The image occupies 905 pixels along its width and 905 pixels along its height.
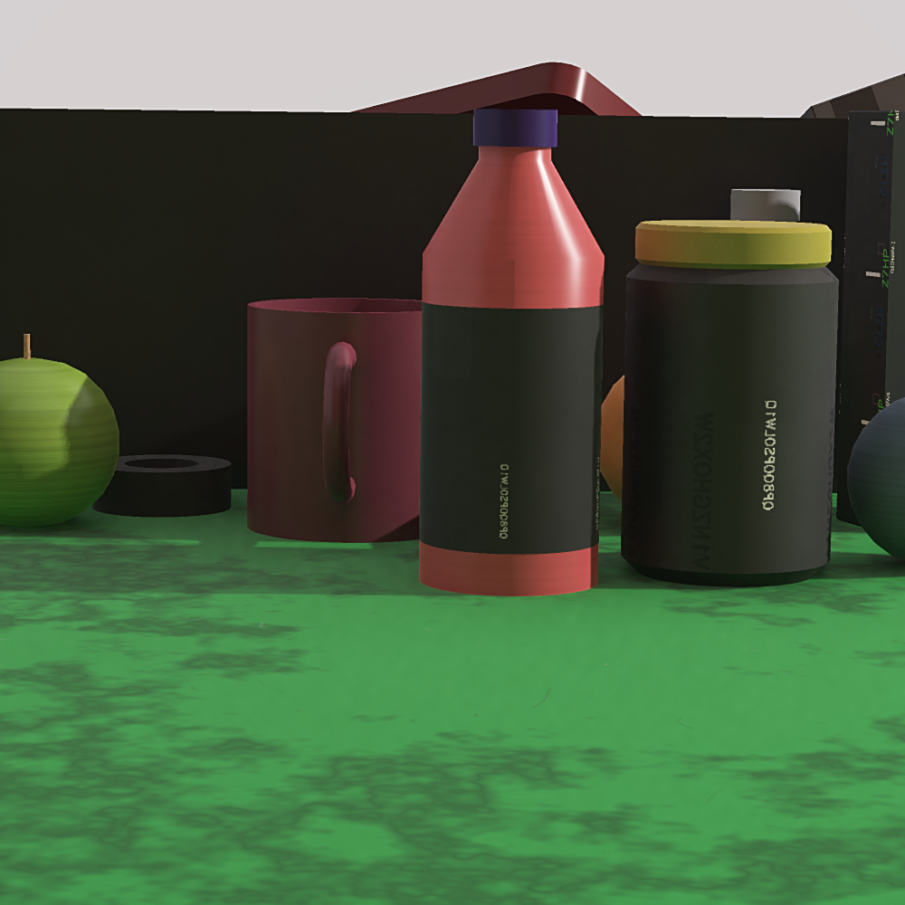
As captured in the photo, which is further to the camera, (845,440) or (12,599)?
(845,440)

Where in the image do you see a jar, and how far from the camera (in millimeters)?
[729, 402], 937 millimeters

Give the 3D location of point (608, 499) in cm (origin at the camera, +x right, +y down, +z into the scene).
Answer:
(7.0, 2.1, 117.1)

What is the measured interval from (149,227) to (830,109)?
0.399 m

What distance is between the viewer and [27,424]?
3.396ft

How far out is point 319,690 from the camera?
769 millimetres

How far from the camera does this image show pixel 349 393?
1.004 metres

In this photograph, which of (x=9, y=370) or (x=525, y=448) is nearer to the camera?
(x=525, y=448)

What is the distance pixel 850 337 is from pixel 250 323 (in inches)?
9.92

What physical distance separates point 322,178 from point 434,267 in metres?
0.255

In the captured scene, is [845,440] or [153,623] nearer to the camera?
[153,623]

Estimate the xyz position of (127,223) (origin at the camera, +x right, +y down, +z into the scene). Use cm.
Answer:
(-14.5, -10.2, 117.1)

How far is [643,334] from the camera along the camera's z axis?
37.50 inches

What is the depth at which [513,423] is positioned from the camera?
3.015ft

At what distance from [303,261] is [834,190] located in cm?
24.1

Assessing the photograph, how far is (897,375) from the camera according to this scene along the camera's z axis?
107.5 centimetres

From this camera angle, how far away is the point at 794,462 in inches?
37.20

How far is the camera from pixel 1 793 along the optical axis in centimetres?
64.8
